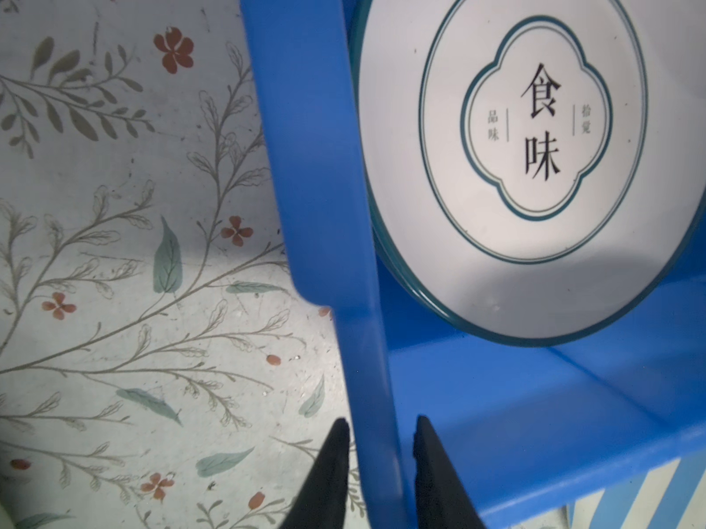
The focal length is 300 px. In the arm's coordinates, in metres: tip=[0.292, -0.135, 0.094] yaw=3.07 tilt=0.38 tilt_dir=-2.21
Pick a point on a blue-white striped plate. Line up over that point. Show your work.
Blue-white striped plate: at (689, 494)
Going straight down, the gripper lands at: (376, 436)
Error right in the image ≈ 0.304 m
Error up in the image ≈ -0.165 m
Image right, in the arm's axes = (cos(yaw), sin(yaw)) = (cos(3.07), sin(3.07)) = (-0.997, 0.072)
Image up, in the arm's axes = (-sin(yaw), cos(yaw)) = (-0.072, -0.997)
Move = error right × image right + error up × image up = 0.304 × (-0.997, 0.072) + (-0.165) × (-0.072, -0.997) = (-0.291, 0.186) m
Target = tip + move = (0.292, -0.135) + (-0.291, 0.186) = (0.001, 0.051) m
Distance to move = √((-0.291)² + 0.186²) = 0.345 m
Lined up to begin with (within 0.02 m)? 0.345 ≥ 0.02, so no
